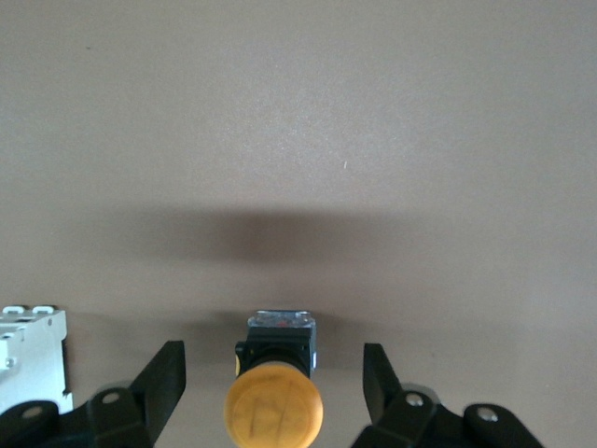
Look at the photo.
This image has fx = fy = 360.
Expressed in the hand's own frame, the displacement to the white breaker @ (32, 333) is 0.129 metres to the left, 0.000 metres up and 0.025 metres forward.
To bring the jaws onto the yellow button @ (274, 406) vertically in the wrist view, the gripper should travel 0.006 metres down.
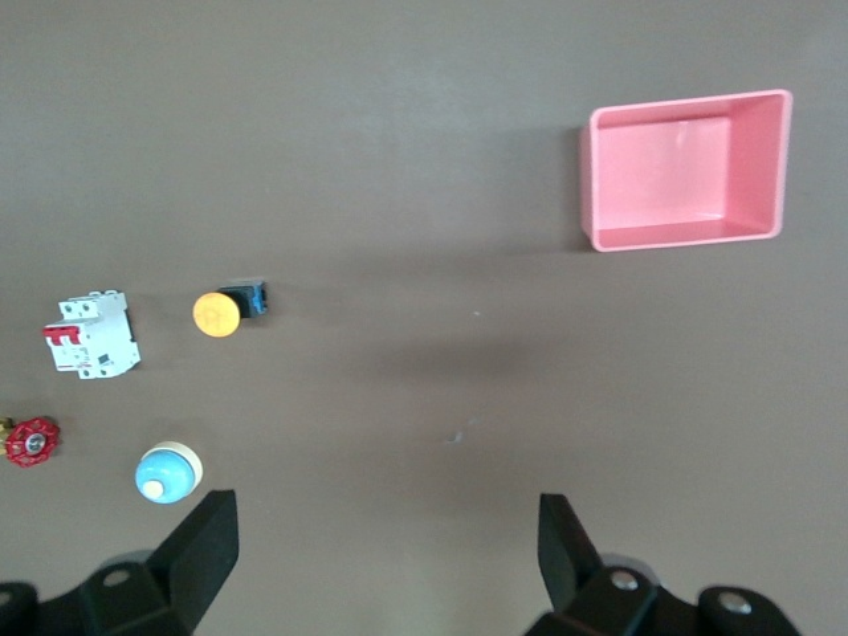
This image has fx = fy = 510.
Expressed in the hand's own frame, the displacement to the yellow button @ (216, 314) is 0.165 metres to the left, 0.033 metres up and 0.277 metres forward.
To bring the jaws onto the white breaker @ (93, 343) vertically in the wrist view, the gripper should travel 0.002 metres up.
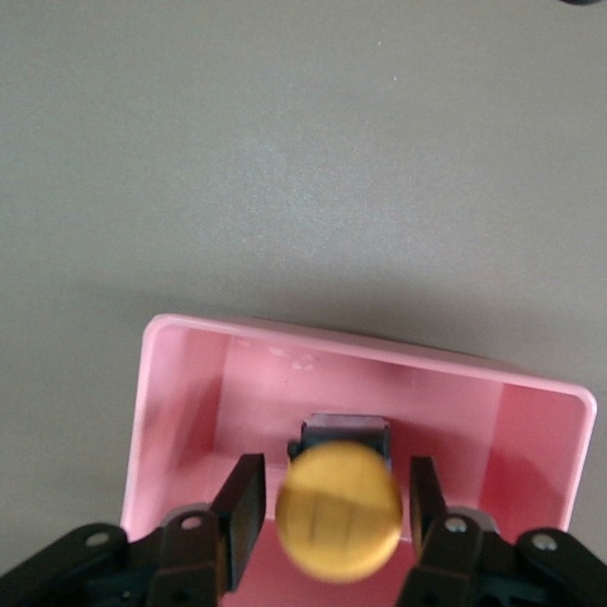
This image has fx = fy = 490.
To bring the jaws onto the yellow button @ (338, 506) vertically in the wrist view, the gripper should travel 0.002 metres down.
